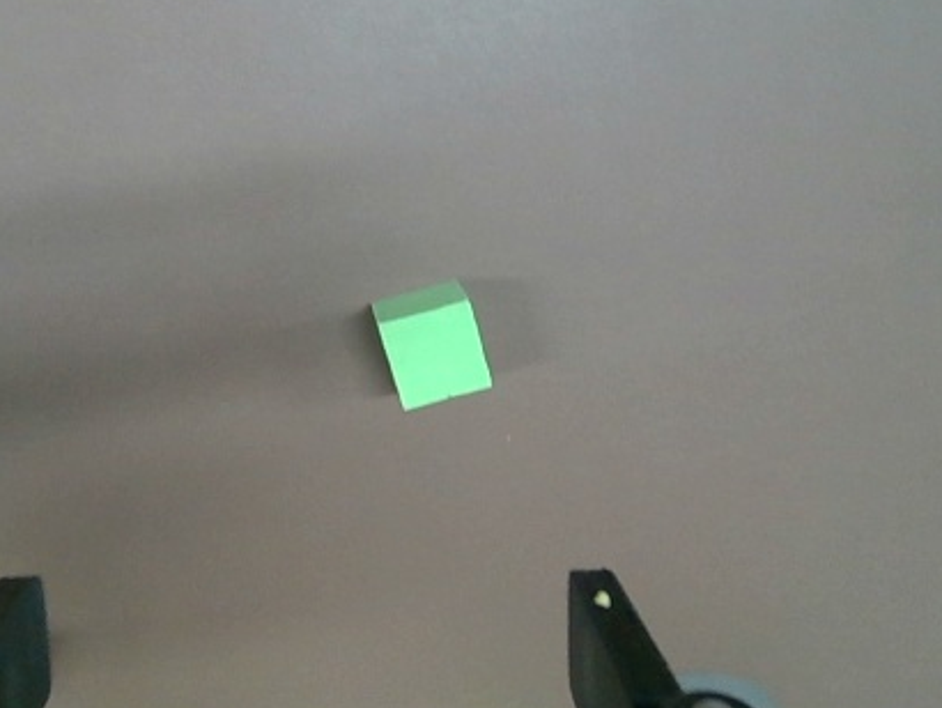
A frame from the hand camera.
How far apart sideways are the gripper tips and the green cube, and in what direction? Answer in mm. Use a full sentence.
Lining my fingers up with the green cube takes a sideways move of 51 mm right.
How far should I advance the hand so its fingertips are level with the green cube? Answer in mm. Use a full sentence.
The axial distance from the jaws to the green cube is 391 mm.
